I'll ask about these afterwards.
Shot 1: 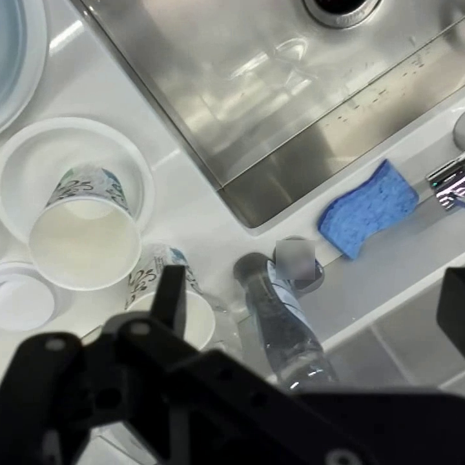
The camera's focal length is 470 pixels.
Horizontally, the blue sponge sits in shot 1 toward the right.
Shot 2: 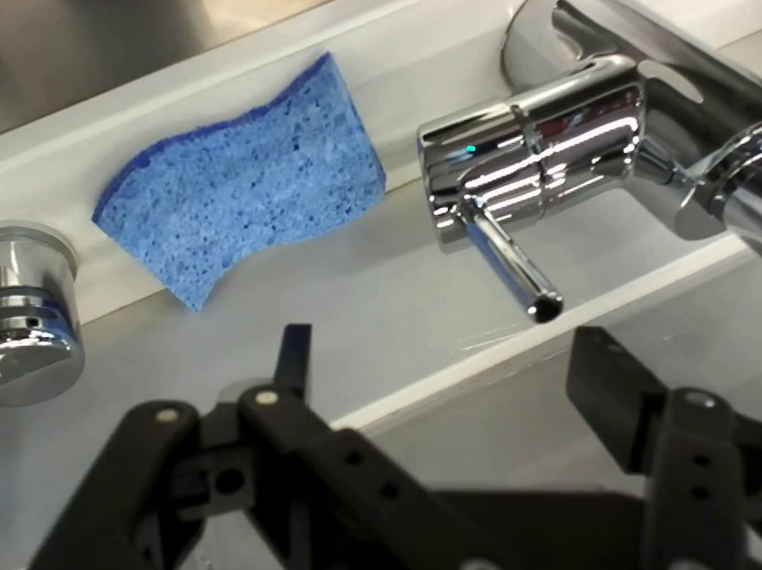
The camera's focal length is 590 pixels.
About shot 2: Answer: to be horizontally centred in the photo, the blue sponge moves right.
